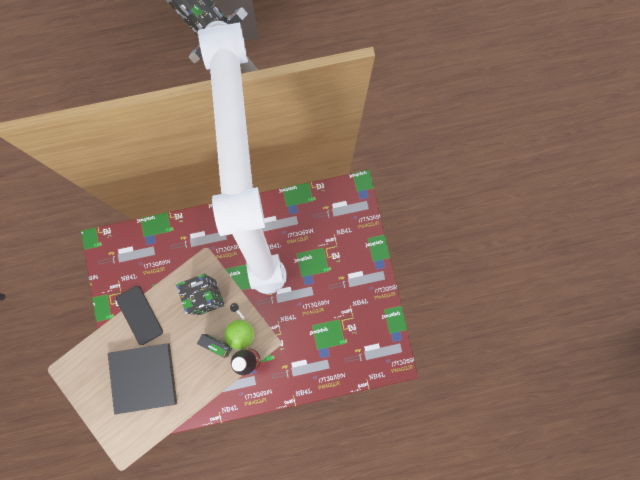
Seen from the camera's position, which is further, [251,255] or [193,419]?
[193,419]

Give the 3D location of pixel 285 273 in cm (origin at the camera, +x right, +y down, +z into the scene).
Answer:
(-8.9, 8.7, 166.3)

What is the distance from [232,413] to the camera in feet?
5.386

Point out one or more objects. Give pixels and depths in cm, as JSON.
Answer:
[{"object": "box", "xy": [200, 295], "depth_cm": 150.4}]

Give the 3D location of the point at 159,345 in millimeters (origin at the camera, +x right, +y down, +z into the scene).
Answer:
(-408, 268, 1635)

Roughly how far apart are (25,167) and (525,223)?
2.053m

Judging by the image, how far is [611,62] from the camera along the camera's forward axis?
271.8 centimetres

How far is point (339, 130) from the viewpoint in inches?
71.69

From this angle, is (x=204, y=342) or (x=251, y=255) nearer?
(x=251, y=255)

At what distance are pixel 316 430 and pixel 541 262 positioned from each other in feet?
3.669

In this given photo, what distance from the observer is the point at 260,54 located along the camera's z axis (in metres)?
2.709

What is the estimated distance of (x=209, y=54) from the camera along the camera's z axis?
118.6 cm

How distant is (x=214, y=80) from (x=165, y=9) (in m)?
1.765

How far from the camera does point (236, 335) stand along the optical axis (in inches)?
63.05

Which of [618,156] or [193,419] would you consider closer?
[193,419]

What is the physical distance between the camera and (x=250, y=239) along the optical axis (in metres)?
1.209

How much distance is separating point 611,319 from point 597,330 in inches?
2.88

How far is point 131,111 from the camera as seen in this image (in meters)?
1.371
